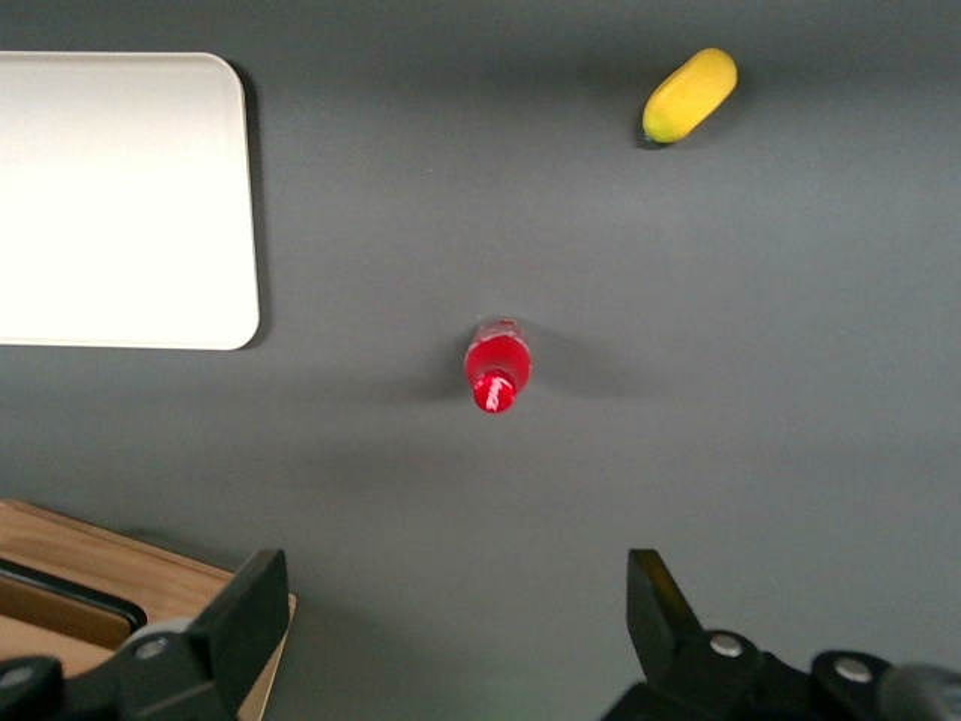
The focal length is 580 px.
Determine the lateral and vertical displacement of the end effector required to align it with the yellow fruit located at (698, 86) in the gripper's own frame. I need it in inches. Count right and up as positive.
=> [6.9, 9.1]
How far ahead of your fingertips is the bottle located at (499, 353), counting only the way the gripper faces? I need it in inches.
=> 10.5
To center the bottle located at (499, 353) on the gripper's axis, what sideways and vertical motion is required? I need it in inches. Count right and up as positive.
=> [0.7, 1.0]
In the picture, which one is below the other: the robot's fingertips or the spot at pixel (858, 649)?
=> the spot at pixel (858, 649)
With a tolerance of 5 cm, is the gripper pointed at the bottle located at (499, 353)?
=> yes
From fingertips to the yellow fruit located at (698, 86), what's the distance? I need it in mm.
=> 441
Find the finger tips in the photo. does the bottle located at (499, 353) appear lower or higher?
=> higher
